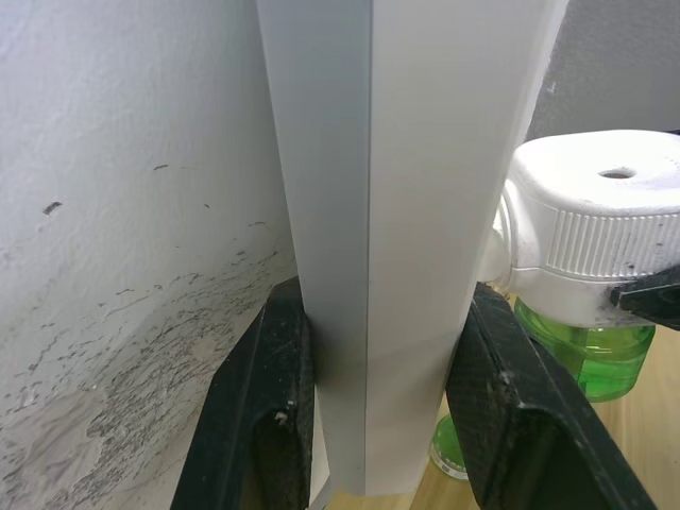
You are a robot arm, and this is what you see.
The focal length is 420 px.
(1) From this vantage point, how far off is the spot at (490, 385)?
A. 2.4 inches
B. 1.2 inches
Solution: A.
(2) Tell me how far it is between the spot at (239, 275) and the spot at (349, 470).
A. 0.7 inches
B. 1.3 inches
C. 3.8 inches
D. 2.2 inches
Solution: D.
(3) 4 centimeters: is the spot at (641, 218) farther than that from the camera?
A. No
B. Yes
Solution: B.
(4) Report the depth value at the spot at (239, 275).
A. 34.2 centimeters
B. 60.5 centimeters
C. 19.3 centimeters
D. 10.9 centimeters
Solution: D.
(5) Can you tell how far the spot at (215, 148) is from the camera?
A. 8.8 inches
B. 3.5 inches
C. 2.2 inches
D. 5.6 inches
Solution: B.
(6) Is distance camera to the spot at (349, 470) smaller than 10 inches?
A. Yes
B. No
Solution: A.
